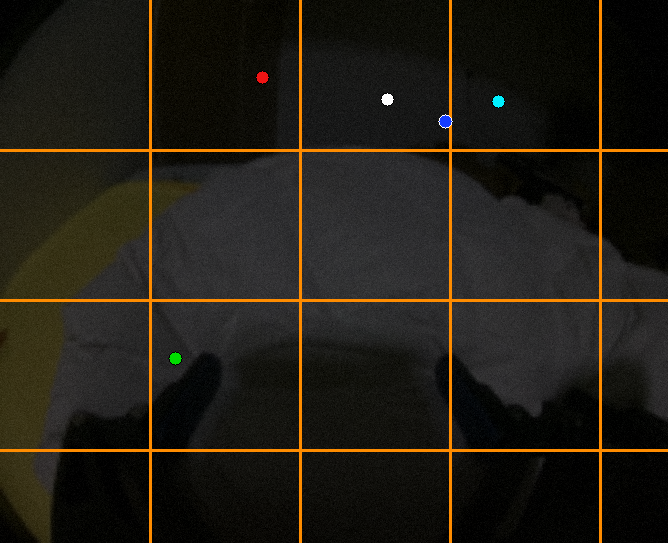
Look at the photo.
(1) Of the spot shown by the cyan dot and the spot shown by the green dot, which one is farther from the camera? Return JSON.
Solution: {"answer": "spot shown by the cyan dot"}
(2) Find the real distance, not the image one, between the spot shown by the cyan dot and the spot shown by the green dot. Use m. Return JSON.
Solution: {"answer_m": 2.10}
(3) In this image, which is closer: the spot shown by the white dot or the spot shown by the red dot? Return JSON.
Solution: {"answer": "spot shown by the red dot"}
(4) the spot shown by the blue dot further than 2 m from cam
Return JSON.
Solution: {"answer": false}
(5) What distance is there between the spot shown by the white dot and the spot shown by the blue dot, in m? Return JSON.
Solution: {"answer_m": 0.43}
